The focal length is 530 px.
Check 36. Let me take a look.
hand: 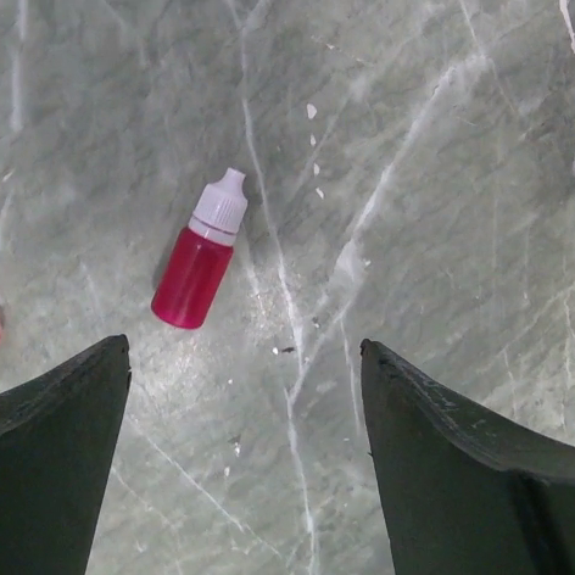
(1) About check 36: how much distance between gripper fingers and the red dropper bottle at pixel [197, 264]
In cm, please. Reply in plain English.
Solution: The red dropper bottle at pixel [197, 264] lies roughly 4.6 centimeters from the fingertips.
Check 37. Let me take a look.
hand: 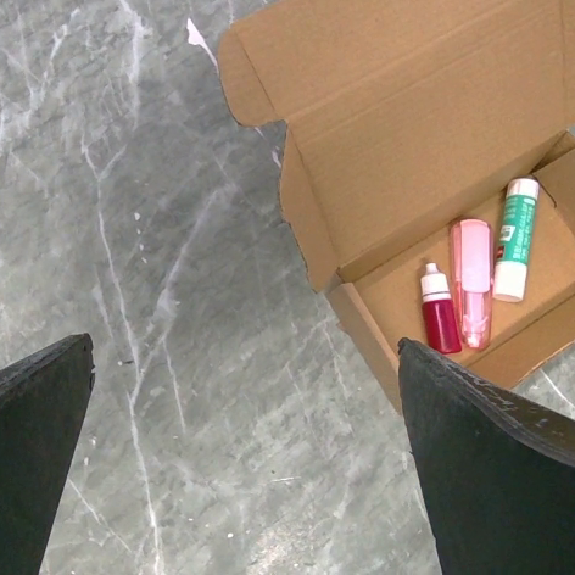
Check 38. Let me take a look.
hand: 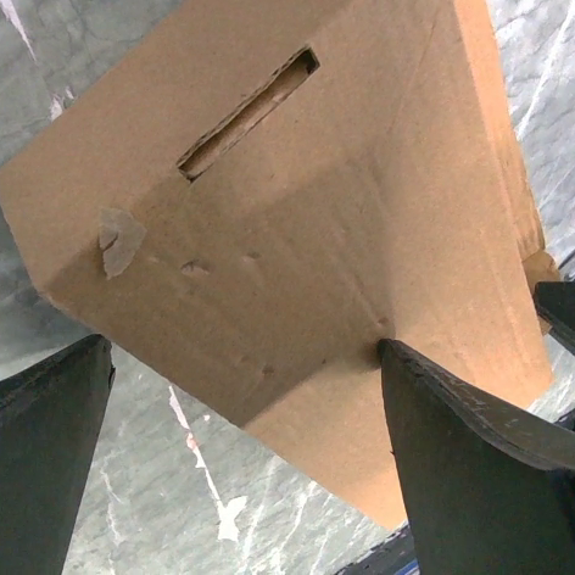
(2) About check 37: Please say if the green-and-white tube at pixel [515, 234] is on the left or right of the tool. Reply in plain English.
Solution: To grasp the green-and-white tube at pixel [515, 234], the jaws have to slide right.
